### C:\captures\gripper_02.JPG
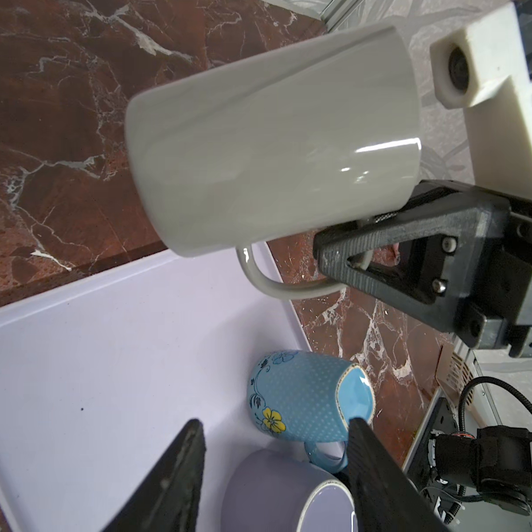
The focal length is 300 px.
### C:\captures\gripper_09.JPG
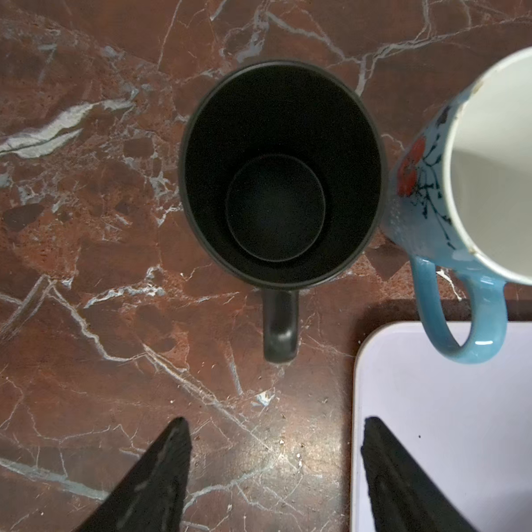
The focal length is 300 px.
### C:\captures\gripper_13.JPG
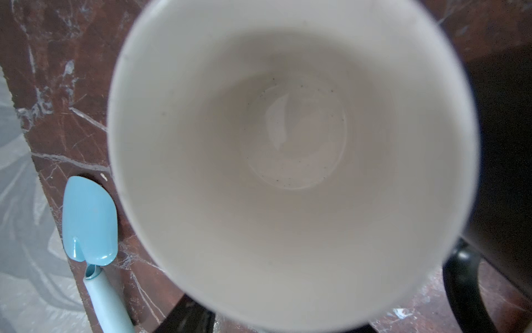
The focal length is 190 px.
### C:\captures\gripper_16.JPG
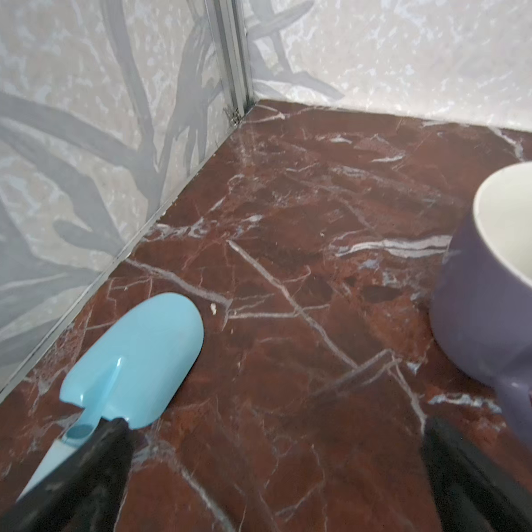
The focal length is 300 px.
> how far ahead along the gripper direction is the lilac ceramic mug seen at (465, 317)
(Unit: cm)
6.2 centimetres
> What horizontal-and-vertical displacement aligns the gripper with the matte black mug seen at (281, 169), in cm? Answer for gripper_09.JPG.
right 0.6 centimetres, up 5.1 centimetres
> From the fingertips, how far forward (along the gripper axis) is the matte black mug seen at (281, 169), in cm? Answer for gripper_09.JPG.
14.6 centimetres
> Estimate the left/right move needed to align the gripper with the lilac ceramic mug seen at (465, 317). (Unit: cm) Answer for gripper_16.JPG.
right 9.7 centimetres
